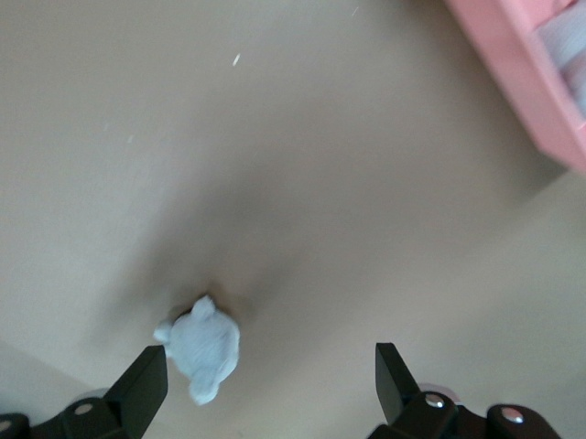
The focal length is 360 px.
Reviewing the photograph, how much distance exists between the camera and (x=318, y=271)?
433 mm

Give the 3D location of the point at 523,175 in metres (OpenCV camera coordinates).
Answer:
(0.249, -0.050, 0.383)

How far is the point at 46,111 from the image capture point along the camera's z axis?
1.107ft

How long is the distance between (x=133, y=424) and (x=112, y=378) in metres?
0.46

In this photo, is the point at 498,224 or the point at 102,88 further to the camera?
the point at 498,224

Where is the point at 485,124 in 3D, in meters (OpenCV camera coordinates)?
(0.193, -0.098, 0.356)

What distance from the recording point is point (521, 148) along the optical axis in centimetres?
36.9

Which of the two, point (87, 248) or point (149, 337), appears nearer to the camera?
point (87, 248)

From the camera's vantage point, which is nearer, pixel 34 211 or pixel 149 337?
pixel 34 211

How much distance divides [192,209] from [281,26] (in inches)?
8.05

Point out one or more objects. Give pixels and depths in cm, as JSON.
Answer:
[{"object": "pink bin", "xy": [515, 75], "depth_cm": 29.5}]

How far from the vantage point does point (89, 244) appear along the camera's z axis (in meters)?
0.41

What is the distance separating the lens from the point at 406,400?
0.11m

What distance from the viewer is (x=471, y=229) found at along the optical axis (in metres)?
0.41

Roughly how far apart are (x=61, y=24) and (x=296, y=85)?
0.21 m

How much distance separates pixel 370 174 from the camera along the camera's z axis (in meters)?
0.38

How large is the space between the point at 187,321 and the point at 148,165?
20.1 centimetres

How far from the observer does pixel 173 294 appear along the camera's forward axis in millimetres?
441
